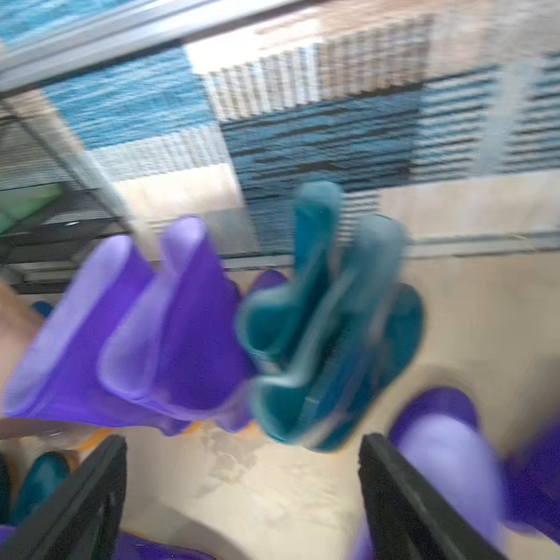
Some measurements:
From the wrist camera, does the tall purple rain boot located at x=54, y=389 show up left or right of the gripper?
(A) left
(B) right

A

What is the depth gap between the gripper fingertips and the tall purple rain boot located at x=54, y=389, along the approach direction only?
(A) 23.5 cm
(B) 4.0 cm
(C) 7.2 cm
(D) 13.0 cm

D

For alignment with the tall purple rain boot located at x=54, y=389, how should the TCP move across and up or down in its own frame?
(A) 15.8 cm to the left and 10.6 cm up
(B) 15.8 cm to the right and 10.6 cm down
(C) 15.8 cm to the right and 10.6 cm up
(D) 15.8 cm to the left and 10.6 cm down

D

